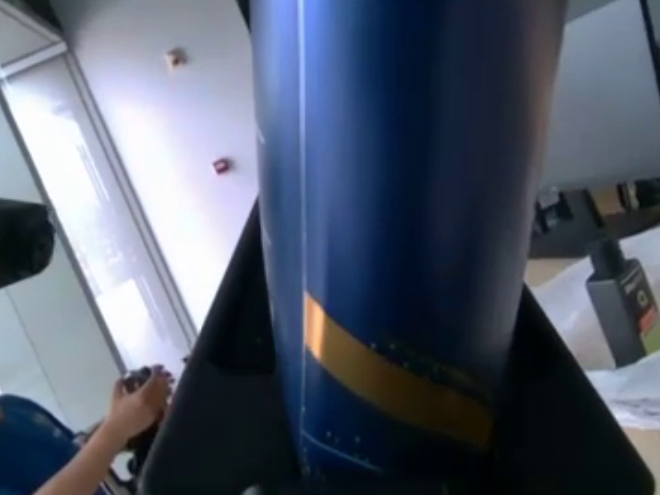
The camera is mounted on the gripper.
the point at (13, 458) depth estimate:
130 centimetres
the point at (13, 458) / the point at (71, 290) distance:
138 centimetres
distance the point at (646, 329) to the point at (39, 355):
258 centimetres
the point at (71, 290) distance from viewpoint:
258 centimetres
camera-to-point at (39, 355) distance:
260 centimetres
